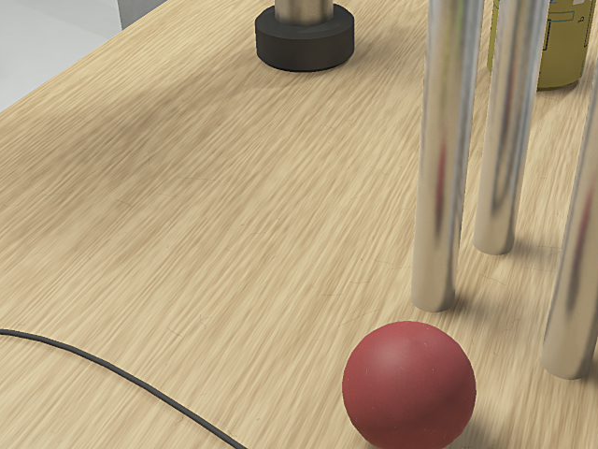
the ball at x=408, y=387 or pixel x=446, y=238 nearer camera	ball at x=408, y=387
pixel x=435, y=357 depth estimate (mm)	324
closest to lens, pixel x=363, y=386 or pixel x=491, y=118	pixel x=363, y=386
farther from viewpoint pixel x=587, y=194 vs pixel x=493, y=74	pixel x=493, y=74
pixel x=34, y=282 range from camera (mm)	459
